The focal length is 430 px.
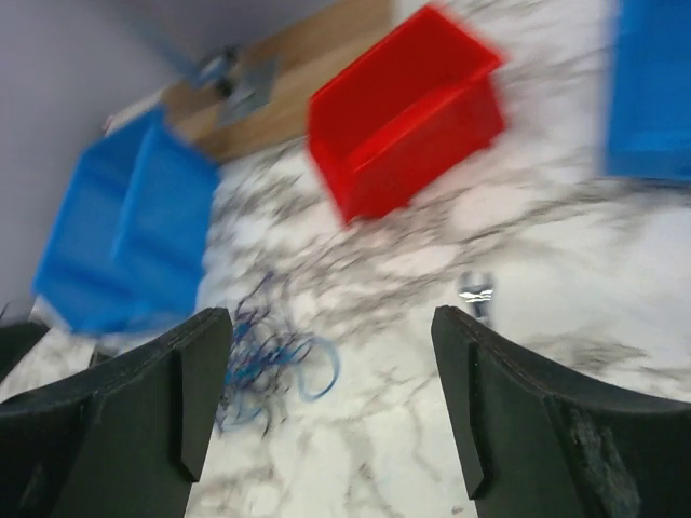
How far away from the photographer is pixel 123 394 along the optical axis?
79 mm

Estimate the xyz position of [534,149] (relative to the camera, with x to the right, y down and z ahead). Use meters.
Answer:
(0.154, -0.092, 0.347)

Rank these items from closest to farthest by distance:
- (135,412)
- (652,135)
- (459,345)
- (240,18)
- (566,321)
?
(135,412) < (459,345) < (652,135) < (566,321) < (240,18)

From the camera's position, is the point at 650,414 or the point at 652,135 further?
the point at 652,135

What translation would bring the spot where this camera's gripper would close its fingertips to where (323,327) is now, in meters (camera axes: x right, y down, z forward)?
(-0.016, 0.040, 0.233)

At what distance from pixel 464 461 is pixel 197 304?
1.341ft

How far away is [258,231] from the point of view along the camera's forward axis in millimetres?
480

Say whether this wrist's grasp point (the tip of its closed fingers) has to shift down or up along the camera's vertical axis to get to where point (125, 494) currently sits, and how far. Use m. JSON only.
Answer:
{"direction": "down", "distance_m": 0.025}

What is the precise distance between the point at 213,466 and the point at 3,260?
590mm

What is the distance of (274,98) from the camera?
54.7 centimetres

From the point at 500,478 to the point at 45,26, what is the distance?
916 millimetres

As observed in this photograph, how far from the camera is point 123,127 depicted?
505 mm

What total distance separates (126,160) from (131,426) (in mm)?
555

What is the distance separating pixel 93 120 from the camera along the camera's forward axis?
0.873 metres

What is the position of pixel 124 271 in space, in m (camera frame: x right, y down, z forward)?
(-0.213, 0.010, 0.401)

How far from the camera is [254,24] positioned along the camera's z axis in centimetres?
64.4

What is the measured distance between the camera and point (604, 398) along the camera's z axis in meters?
0.068

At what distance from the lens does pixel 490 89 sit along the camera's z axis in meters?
0.322

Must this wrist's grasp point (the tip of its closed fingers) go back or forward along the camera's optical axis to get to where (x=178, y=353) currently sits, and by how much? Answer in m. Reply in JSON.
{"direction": "back", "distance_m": 0.046}

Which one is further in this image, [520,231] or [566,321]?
[520,231]

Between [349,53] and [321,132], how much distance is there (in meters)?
0.150

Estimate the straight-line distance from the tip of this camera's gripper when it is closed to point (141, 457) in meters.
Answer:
0.076

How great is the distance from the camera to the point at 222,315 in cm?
13.8

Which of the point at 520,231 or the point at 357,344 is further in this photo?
the point at 357,344

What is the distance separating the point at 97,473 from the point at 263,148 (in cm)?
49.9

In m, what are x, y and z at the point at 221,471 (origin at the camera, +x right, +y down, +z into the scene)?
(-0.113, 0.187, 0.375)

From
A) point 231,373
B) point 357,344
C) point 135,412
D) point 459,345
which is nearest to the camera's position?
point 135,412
